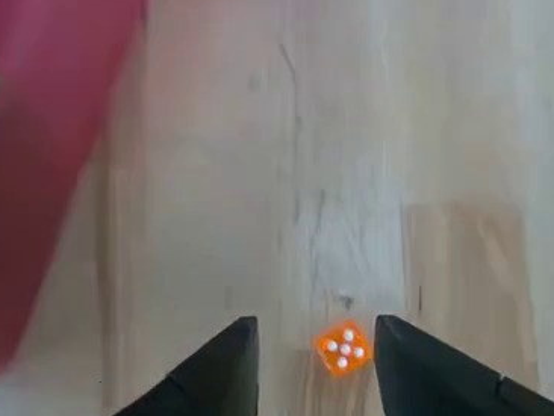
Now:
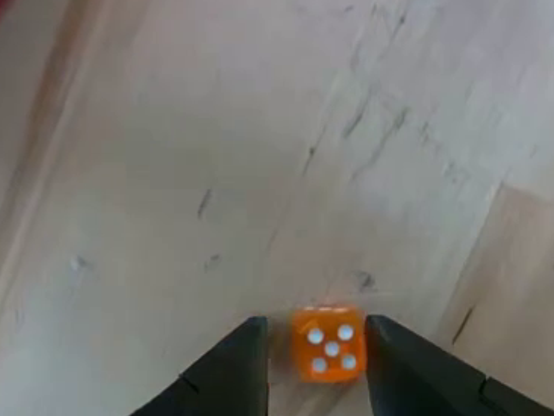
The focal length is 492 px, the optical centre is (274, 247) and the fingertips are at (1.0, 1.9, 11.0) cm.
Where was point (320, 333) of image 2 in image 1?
[334, 342]
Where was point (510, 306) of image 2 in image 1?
[443, 275]
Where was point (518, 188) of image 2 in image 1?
[411, 203]
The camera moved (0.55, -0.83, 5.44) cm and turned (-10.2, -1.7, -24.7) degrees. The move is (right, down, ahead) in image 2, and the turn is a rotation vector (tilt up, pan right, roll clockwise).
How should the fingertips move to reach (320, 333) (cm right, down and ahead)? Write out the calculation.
In image 1: (334, 342)
Lens distortion: small
Without the rotation = (334, 342) rotated by (10.2, 1.7, 24.7) degrees = (321, 275)
Parallax in y = 275 - 333 = -58 px
Pixels from centre = 275 - 247 = 28 px
Depth = (focal length * move down - pixels from centre * move ahead) / parallax = (492 * (-0.83) - 28 * 5.44) / (-58) = (-408.36 - 152.32) / (-58) = -560.68 / (-58) = 9.7 cm
Right of the camera = (x - centre x) * depth / focal length = (320 - 274) * 9.7 / 492 = 0.9 cm
Down from the camera = (y - centre y) * depth / focal length = (333 - 247) * 9.7 / 492 = 1.7 cm
Offset = (right, down, depth) - fingertips = (0.9, 1.7, 9.7) - (1.0, 1.9, 11.0) = (-0.1, -0.2, -1.3) cm
Is that point where the fingertips would close? yes
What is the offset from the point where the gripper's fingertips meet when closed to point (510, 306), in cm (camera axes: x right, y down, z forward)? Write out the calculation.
In image 1: (443, 275)
Lens distortion: small
Without the rotation = (443, 275) rotated by (10.2, 1.7, 24.7) degrees = (449, 261)
Parallax in x = 449 - 510 = -61 px
Pixels from centre = 449 - 274 = 175 px
Depth = (focal length * move right - pixels from centre * move ahead) / parallax = (492 * 0.55 - 175 * 5.44) / (-61) = (270.6 - 952) / (-61) = -681.4 / (-61) = 11.2 cm
Right of the camera = (x - centre x) * depth / focal length = (510 - 274) * 11.2 / 492 = 5.4 cm
Down from the camera = (y - centre y) * depth / focal length = (306 - 247) * 11.2 / 492 = 1.3 cm
Offset = (right, down, depth) - fingertips = (5.4, 1.3, 11.2) - (1.0, 1.9, 11.0) = (4.4, -0.6, 0.2) cm
Is that point where the fingertips would close? maybe
